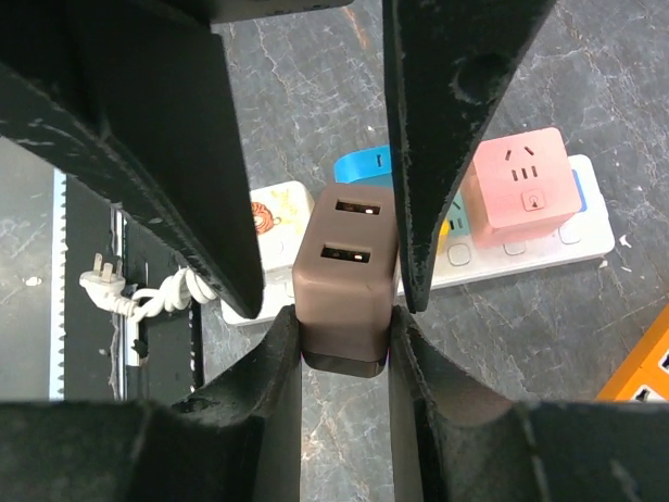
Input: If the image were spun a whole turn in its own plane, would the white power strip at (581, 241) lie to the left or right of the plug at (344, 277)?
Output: right
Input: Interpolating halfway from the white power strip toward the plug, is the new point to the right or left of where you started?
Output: left
